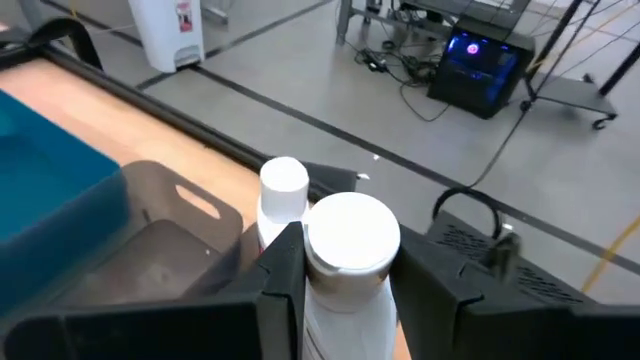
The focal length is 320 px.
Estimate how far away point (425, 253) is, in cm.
8.2
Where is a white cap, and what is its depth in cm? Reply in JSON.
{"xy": [352, 229], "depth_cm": 9.0}
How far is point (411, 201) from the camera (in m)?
1.573
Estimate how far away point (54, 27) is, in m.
0.546
